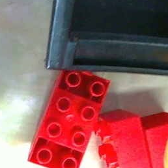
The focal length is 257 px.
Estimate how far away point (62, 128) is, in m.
0.155
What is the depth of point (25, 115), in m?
0.172
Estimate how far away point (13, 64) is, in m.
0.174
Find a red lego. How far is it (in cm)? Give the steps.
Pixel: (69, 122)
Opposite edges: (44, 111), (92, 129)
Size in the image = √((92 − 44)² + (129 − 111)²) = 51 px
Actual size ≈ 3.2 cm
Depth = focal length × actual size / size in the image = 257 × 3.2 / 51 = 16.1 cm
